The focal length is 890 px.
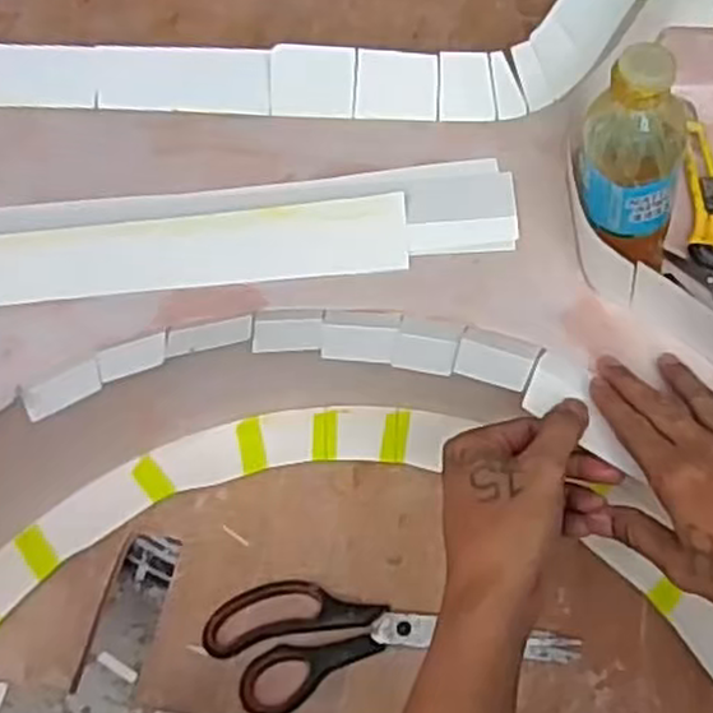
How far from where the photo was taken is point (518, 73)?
61.7 centimetres

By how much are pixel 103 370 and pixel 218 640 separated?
0.653ft

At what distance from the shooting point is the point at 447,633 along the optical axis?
0.407m

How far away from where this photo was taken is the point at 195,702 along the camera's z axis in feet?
2.017

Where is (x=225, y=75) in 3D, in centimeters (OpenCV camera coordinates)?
(-9.4, -20.9, 66.2)

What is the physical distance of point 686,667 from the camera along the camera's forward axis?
55.8 cm

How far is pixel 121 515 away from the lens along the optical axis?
687 millimetres

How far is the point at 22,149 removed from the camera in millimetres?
682

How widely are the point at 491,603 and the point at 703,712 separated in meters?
0.231

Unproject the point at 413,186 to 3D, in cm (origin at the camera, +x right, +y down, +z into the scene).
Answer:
(4.1, -11.6, 59.2)

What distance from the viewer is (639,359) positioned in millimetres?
514

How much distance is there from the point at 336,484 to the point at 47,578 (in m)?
0.206

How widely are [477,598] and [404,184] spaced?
0.959 feet

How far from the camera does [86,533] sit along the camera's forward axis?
2.249 feet

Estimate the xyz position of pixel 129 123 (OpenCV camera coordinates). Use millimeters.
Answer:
(-166, -178, 686)

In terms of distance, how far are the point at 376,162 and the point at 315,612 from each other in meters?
0.307

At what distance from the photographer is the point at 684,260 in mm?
623
